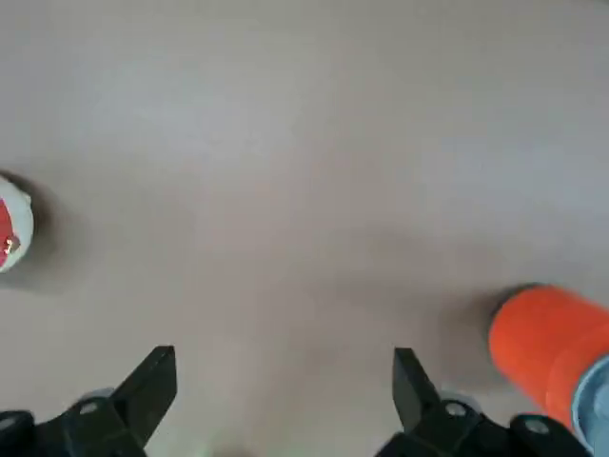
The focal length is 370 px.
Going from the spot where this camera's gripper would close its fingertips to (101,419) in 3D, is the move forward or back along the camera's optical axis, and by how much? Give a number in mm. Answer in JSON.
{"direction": "back", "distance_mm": 64}

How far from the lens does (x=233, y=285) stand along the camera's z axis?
63.9cm

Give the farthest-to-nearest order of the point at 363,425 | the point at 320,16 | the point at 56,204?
the point at 363,425 > the point at 56,204 > the point at 320,16

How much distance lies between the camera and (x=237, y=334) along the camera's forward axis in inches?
25.75

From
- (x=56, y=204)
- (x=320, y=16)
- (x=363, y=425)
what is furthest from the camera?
(x=363, y=425)

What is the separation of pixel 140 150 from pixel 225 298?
0.931 ft

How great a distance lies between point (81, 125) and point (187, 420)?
550 mm

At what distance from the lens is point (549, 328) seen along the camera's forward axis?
51.1cm

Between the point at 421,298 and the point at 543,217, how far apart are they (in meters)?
0.248

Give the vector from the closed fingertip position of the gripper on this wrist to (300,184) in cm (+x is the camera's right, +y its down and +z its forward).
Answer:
(-0.2, -13.3, 45.7)

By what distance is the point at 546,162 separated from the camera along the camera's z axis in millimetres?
607

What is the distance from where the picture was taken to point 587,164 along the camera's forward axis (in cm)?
60.8

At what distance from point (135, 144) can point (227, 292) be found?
0.290 metres

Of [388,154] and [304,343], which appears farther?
[304,343]

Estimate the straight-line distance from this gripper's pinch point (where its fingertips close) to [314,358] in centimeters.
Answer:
53.5

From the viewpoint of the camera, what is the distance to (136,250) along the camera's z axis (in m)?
0.629

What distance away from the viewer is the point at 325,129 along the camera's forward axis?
0.598 metres

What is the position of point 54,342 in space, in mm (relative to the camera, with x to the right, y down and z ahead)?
(-449, 194, 654)

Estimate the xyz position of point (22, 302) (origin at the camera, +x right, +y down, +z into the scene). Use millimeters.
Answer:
(-499, 120, 643)

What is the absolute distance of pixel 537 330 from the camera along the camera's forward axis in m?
0.529

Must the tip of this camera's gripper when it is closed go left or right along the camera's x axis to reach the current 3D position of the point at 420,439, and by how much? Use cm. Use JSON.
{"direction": "right", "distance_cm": 3.2}

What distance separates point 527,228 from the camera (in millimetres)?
624

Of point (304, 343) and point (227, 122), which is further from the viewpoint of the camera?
point (304, 343)

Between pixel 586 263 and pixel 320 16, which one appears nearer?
pixel 320 16

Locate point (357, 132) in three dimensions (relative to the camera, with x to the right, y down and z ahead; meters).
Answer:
(0.083, -0.164, 0.599)

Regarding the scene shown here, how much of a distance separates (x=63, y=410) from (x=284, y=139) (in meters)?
0.637

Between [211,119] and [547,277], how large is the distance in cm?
63.0
